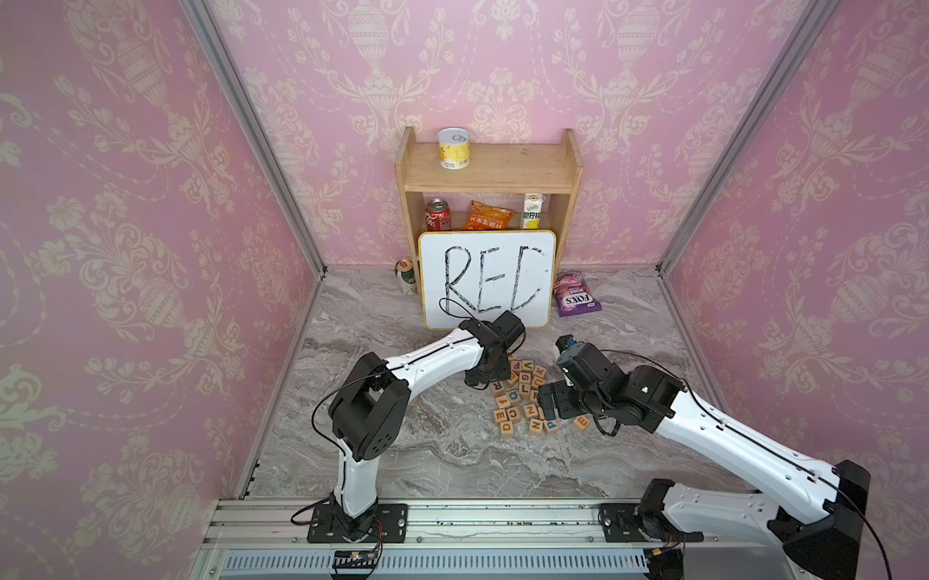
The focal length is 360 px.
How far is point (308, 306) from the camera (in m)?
1.194
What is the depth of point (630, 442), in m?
0.864
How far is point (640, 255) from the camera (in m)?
1.239
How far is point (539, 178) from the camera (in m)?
0.811
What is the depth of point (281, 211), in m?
1.040
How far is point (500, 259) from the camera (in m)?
0.924
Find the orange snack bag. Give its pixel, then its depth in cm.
(480, 216), 99.5 cm
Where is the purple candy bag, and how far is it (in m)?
(574, 296), 1.108 m
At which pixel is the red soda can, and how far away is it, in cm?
(437, 211), 90.8 cm
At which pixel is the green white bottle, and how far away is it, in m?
(405, 270), 1.073 m
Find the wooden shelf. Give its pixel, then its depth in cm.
(555, 170), 84.2 cm
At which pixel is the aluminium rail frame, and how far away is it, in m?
(495, 540), 0.744 m
